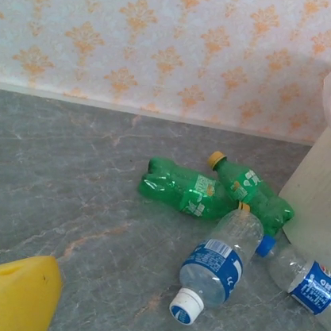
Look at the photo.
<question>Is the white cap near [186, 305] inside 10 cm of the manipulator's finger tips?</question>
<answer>No.</answer>
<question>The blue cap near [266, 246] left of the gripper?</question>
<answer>No.</answer>
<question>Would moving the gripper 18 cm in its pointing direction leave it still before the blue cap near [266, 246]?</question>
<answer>Yes.</answer>
